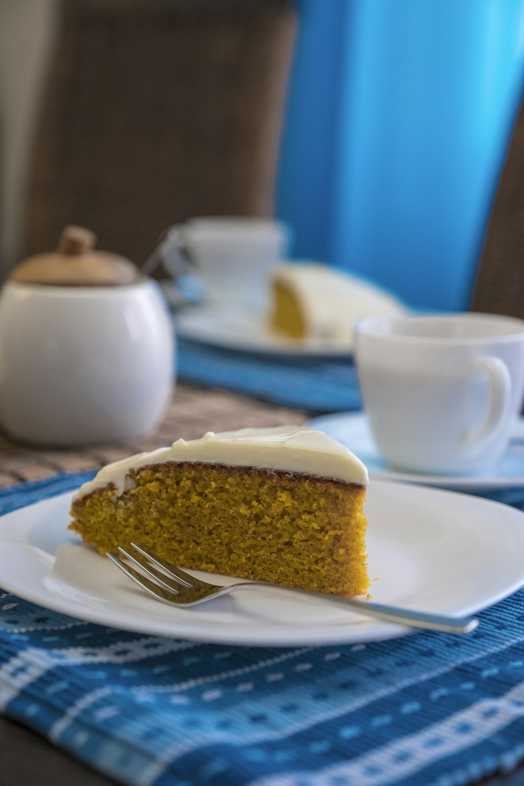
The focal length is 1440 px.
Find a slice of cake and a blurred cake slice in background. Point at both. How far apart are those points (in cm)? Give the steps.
Slice of cake: at (239, 509), depth ≈ 62.3 cm
Blurred cake slice in background: at (323, 303), depth ≈ 98.9 cm
Difference across the image ≈ 12.3 cm
Depth difference = 98.9 - 62.3 = 36.6 cm
Straight-line distance = √(difference across the image² + depth difference²) = √(12.3² + 36.6²) = 38.6 cm
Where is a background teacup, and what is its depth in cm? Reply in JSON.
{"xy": [227, 254], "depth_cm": 107.9}
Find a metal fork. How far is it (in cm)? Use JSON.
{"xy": [204, 590], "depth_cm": 59.4}
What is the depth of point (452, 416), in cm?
72.2
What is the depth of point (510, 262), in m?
0.925
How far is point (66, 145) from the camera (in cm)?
138.7
